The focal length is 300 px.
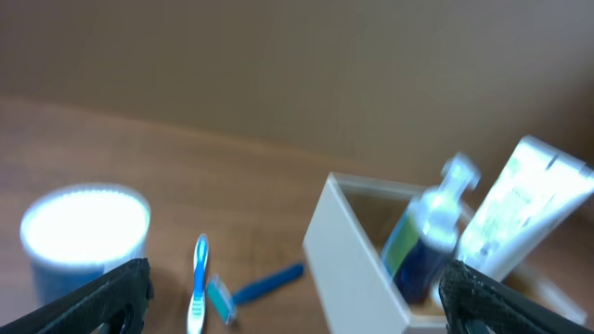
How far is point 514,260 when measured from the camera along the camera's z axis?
0.282 m

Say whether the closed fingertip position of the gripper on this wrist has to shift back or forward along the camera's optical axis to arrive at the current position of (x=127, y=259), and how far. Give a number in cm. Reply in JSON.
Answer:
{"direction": "forward", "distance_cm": 11.9}

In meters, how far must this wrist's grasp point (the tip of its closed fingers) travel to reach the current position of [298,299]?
0.242

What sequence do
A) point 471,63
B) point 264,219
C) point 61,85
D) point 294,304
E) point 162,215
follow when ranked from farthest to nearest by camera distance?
point 471,63
point 61,85
point 264,219
point 162,215
point 294,304

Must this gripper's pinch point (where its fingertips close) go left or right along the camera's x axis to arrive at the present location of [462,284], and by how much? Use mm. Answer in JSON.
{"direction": "right", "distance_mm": 46}

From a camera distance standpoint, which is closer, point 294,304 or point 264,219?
point 294,304

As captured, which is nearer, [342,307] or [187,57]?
[342,307]

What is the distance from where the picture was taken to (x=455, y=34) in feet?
1.931

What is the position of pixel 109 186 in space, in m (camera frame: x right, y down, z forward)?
(-0.243, 0.023, 0.385)

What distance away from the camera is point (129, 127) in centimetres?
53.0

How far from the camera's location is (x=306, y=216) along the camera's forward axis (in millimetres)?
449

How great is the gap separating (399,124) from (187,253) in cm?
52.4

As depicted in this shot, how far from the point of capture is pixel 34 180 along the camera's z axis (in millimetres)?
354

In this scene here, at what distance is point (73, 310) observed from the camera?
0.211ft

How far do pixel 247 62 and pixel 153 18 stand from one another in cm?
16.4

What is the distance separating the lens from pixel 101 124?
0.512 m

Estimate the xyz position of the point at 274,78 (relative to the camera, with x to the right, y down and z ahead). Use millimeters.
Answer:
(-47, -170, 571)

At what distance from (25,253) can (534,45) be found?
89.6 cm

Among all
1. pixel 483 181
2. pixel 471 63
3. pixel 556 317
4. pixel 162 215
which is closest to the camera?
pixel 556 317

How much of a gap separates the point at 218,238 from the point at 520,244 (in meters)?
0.310

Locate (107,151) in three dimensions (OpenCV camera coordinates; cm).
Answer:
(-28.7, -2.5, 44.8)

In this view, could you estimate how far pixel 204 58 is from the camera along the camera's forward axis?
20.95 inches

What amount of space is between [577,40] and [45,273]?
0.951 meters

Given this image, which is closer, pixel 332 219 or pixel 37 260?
pixel 37 260

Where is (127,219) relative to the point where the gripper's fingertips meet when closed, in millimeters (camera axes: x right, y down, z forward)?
(-134, 7, 141)

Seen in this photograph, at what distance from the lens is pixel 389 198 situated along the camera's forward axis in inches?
15.07

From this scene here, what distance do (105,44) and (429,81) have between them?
0.610m
